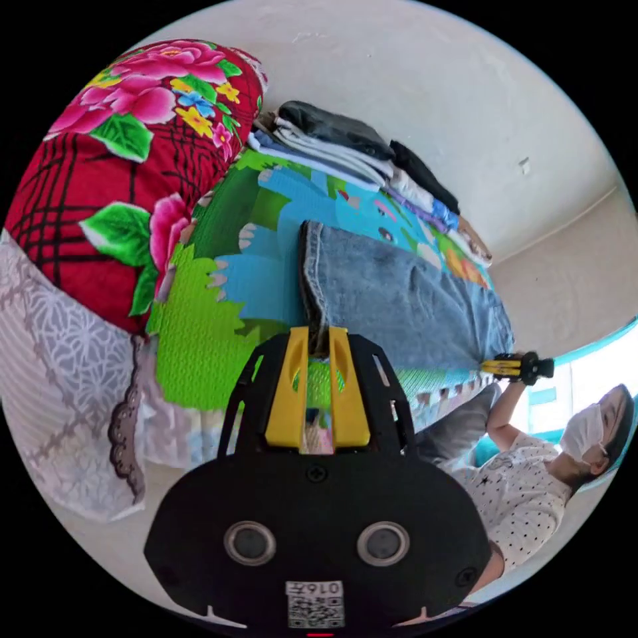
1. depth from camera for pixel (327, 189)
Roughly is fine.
Roughly 45 cm
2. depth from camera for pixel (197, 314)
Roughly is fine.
Roughly 20 cm
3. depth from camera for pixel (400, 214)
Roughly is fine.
Roughly 61 cm
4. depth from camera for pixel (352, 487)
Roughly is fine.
Roughly 4 cm
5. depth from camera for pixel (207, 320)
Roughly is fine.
Roughly 21 cm
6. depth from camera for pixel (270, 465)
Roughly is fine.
Roughly 5 cm
